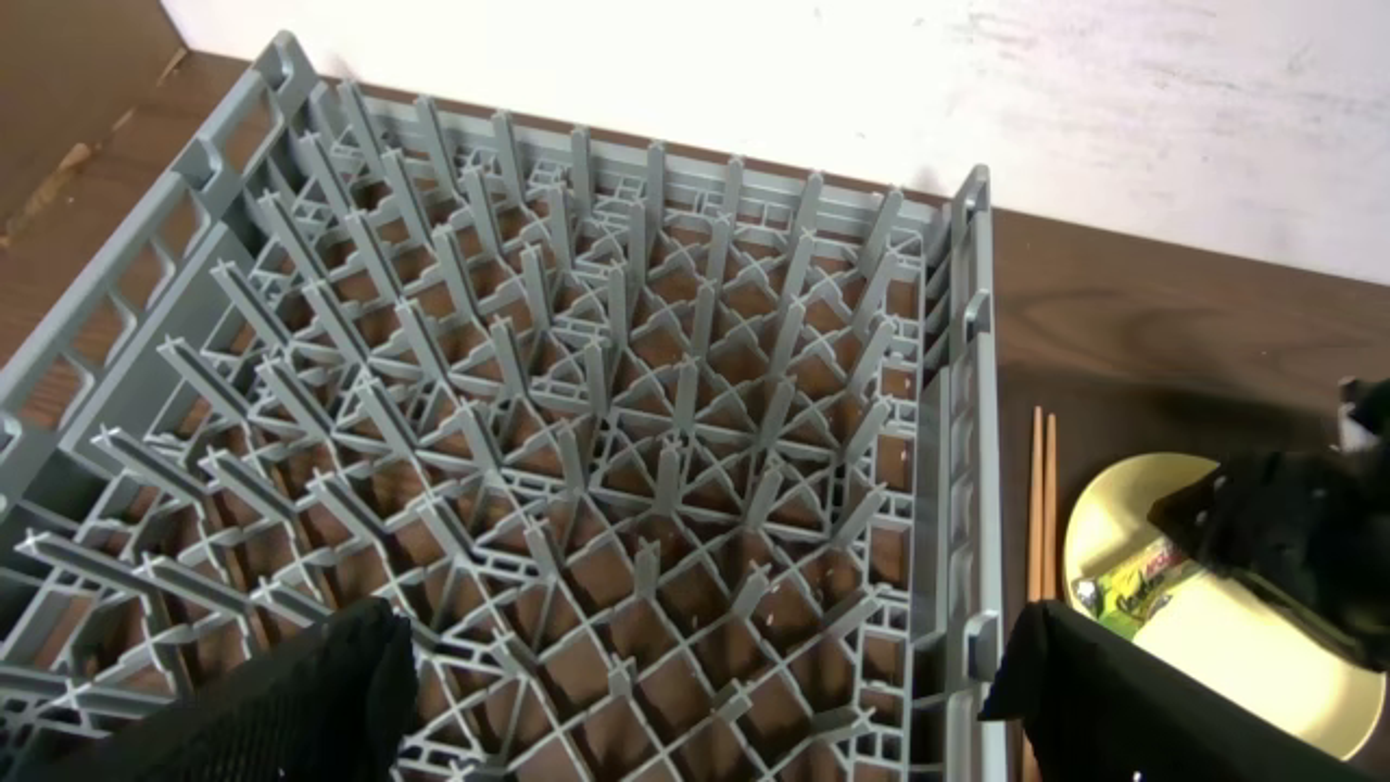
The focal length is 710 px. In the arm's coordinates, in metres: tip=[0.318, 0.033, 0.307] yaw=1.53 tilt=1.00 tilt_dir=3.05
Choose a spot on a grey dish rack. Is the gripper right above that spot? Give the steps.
Grey dish rack: at (524, 379)
Where the gripper would land: (640, 767)
Offset right in the picture ≈ -0.085 m
Offset up in the picture ≈ 0.215 m
Picture right, in the arm's axes = (cos(yaw), sin(yaw)) = (cos(1.53), sin(1.53)) = (0.041, 0.999)
Picture up, in the arm's axes = (-sin(yaw), cos(yaw)) = (-0.999, 0.041)
Move = offset right × picture right + offset up × picture up = -0.085 × (0.041, 0.999) + 0.215 × (-0.999, 0.041) = (-0.218, -0.076) m
New position = tip + move = (0.318, 0.033) + (-0.218, -0.076) = (0.100, -0.043) m
Length of the move = √((-0.218)² + (-0.076)²) = 0.231 m
Lined up (within 0.02 m)? 0.231 ≥ 0.02, so no
